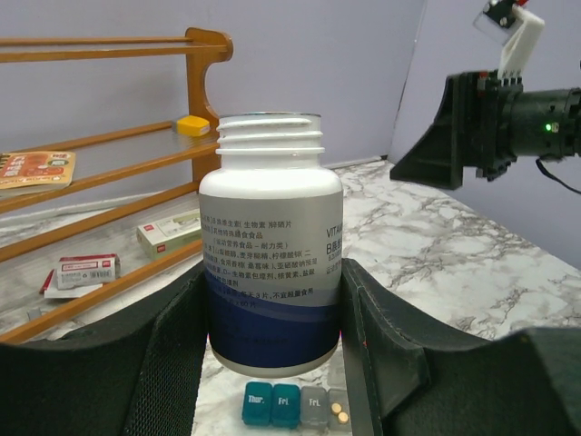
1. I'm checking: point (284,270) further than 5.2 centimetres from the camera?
Yes
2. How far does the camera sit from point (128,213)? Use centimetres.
62.7 centimetres
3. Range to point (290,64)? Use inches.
29.1 inches
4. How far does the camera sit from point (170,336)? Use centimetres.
9.1 centimetres
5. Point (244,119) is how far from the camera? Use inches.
4.3 inches
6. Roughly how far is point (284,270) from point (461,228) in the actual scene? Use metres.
0.713 metres
